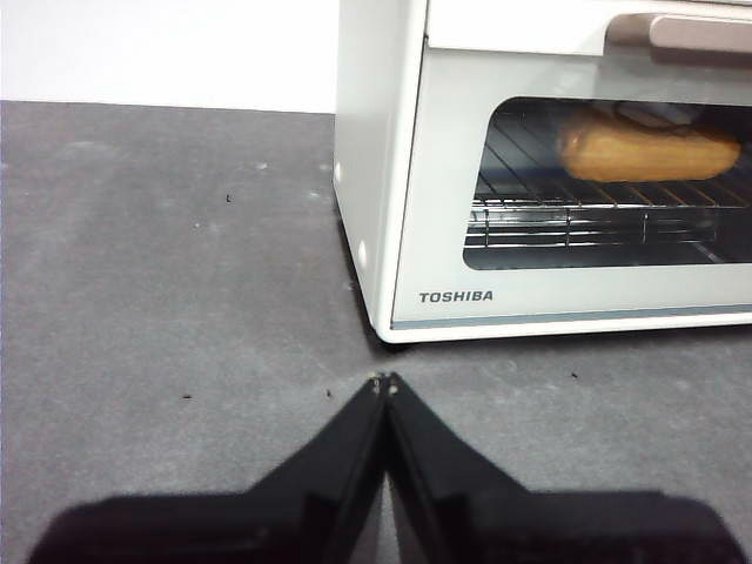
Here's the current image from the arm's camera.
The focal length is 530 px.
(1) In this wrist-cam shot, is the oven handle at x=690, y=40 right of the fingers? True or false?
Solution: true
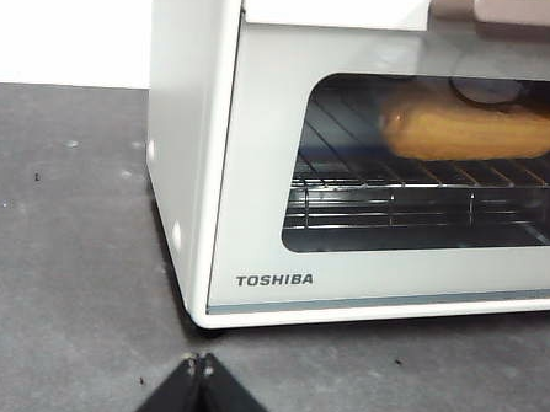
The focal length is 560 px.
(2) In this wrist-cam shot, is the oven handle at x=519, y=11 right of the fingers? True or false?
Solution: true
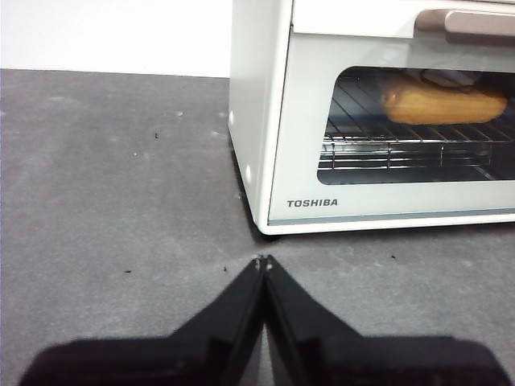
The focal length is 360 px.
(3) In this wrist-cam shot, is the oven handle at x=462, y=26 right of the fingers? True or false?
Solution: true
